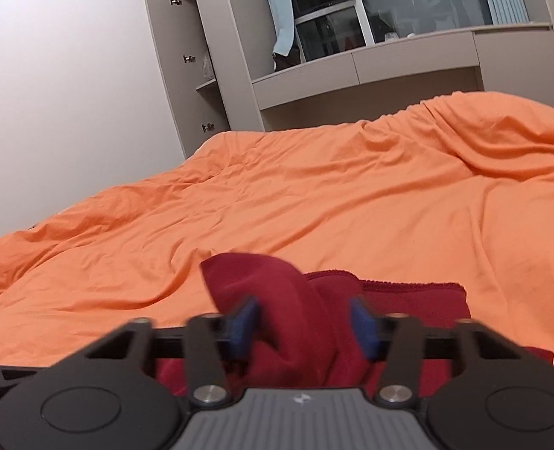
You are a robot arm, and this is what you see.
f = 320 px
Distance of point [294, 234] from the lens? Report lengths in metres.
Approx. 0.532 metres
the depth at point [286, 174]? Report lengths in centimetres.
Approx. 94.7 centimetres
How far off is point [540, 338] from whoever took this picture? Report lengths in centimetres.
Approx. 18.1 centimetres
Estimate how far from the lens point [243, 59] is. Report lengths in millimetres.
Approx. 1875 millimetres
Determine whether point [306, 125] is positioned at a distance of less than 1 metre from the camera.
No
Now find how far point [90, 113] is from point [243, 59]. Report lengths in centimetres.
Approx. 103.7 centimetres
